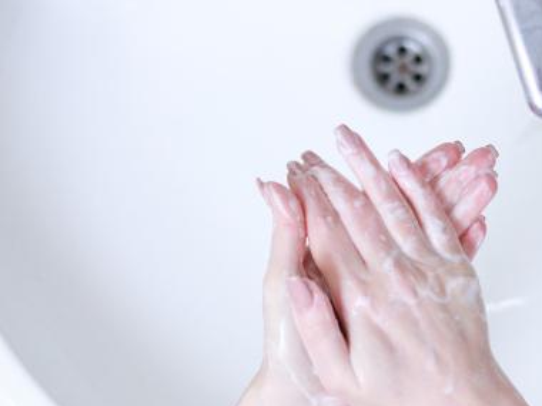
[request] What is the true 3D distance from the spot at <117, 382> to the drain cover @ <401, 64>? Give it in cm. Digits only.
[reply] 29
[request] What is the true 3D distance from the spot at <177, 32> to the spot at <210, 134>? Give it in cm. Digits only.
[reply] 7
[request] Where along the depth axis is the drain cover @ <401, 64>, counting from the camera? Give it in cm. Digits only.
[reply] 95
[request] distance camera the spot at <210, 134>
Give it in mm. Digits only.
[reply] 935
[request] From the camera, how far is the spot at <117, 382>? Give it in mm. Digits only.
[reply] 848
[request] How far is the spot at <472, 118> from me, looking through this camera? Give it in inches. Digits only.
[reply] 37
